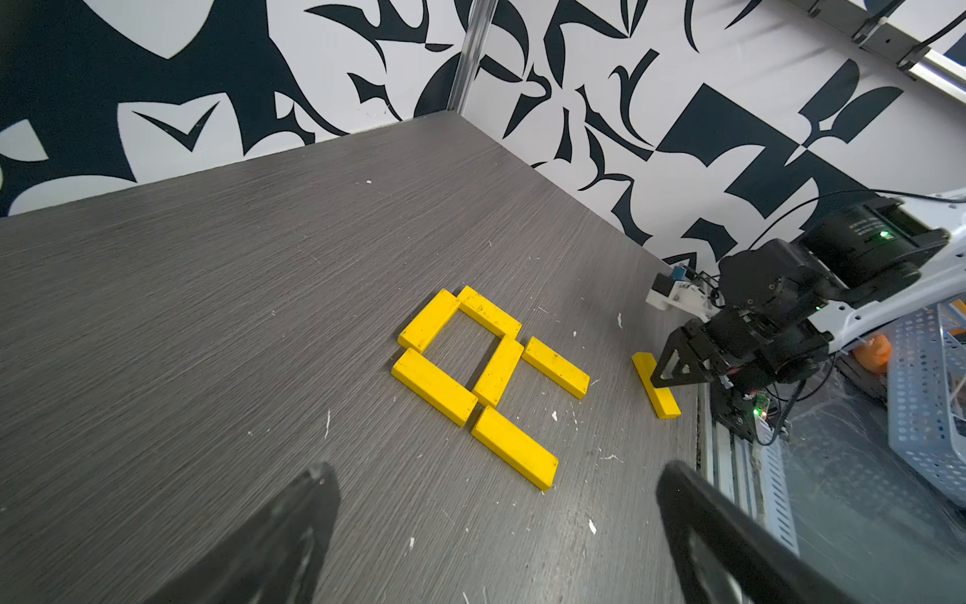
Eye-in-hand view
[request] What is the projected distance from the fingertips to the yellow building block at column 504, row 439 along the approach direction?
A: 17.6 cm
B: 11.6 cm
[reply] A
[request] What is the projected distance from the fingertips to the yellow bar at column 491, row 384 along the approach direction?
A: 7.7 cm
B: 22.5 cm
C: 4.5 cm
D: 13.2 cm
[reply] B
[request] how far left-right is the yellow building block at column 504, row 439 relative to the hand
In centimetres, please.
[reply] Right by 1.4 cm
